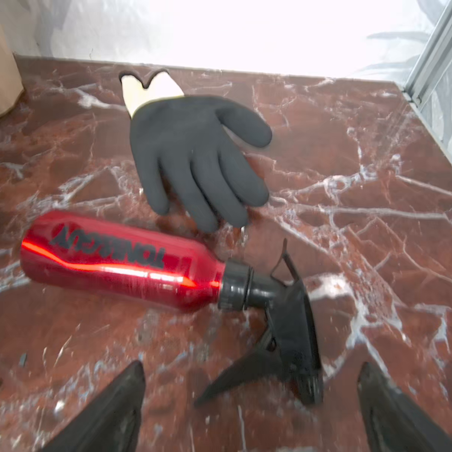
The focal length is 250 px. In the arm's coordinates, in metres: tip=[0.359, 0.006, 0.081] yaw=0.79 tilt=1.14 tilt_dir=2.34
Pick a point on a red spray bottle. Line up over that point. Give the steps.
Red spray bottle: pixel (83, 253)
Where the gripper would land: (242, 401)
Offset right in the picture ≈ -0.099 m
Offset up in the picture ≈ 0.063 m
Picture right, in the arm's axes = (cos(yaw), sin(yaw)) = (cos(0.79), sin(0.79)) = (0.704, 0.710)
Picture up, in the arm's axes = (-sin(yaw), cos(yaw)) = (-0.710, 0.704)
Move = offset right × picture right + offset up × picture up = -0.099 × (0.704, 0.710) + 0.063 × (-0.710, 0.704) = (-0.114, -0.026) m
New position = tip + move = (0.359, 0.006) + (-0.114, -0.026) = (0.245, -0.020) m
Length of the move = √((-0.114)² + (-0.026)²) = 0.117 m
Lined up to begin with (within 0.02 m)? 0.117 ≥ 0.02, so no
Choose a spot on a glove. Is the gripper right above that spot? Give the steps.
Glove: pixel (180, 143)
Where the gripper would land: (242, 401)
Offset right in the picture ≈ -0.064 m
Offset up in the picture ≈ 0.181 m
Picture right, in the arm's axes = (cos(yaw), sin(yaw)) = (cos(0.79), sin(0.79)) = (0.704, 0.710)
Picture up, in the arm's axes = (-sin(yaw), cos(yaw)) = (-0.710, 0.704)
Move = offset right × picture right + offset up × picture up = -0.064 × (0.704, 0.710) + 0.181 × (-0.710, 0.704) = (-0.174, 0.082) m
New position = tip + move = (0.359, 0.006) + (-0.174, 0.082) = (0.185, 0.088) m
Length of the move = √((-0.174)² + 0.082²) = 0.192 m
Lined up (within 0.02 m)? 0.192 ≥ 0.02, so no
